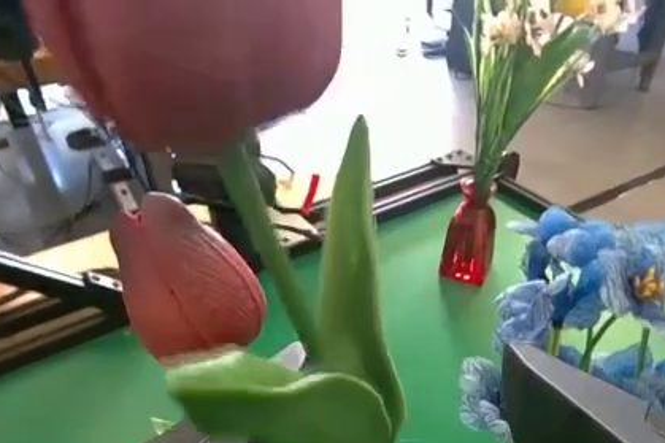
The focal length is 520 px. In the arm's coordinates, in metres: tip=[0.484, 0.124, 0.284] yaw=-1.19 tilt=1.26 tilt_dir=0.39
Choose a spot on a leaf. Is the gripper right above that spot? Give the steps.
Leaf: pixel (295, 421)
Going straight down, the gripper lands: below the picture
Error right in the picture ≈ -0.020 m
Error up in the picture ≈ -0.029 m (measured in the arm's xy plane; from this camera angle, the point appears above the landing spot)
Picture right, in the arm's axes = (cos(yaw), sin(yaw)) = (cos(-1.19), sin(-1.19)) = (0.372, -0.928)
Picture up, in the arm's axes = (-sin(yaw), cos(yaw)) = (0.928, 0.372)
Move = error right · picture right + error up · picture up = -0.020 · (0.372, -0.928) + (-0.029) · (0.928, 0.372) = (-0.034, 0.008) m
Goal = tip + move = (0.484, 0.124) + (-0.034, 0.008) = (0.450, 0.132) m
Length of the move = √((-0.034)² + 0.008²) = 0.035 m
Lined up (within 0.02 m)? 0.035 ≥ 0.02, so no
